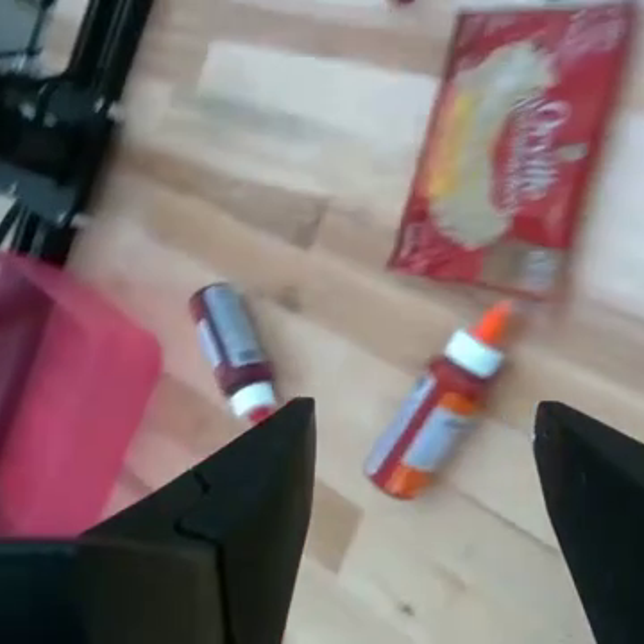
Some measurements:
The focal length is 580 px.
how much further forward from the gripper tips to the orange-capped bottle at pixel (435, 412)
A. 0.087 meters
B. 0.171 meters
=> B
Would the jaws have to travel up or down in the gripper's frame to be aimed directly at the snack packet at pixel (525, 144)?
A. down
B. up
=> B
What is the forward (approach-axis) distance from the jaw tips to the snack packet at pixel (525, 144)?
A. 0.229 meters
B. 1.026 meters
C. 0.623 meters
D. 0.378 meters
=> A
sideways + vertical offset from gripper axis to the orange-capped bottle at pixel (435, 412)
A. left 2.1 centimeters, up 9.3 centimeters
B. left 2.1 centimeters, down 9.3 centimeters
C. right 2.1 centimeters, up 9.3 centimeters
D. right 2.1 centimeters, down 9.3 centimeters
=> D
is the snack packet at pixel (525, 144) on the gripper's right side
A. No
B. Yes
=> B
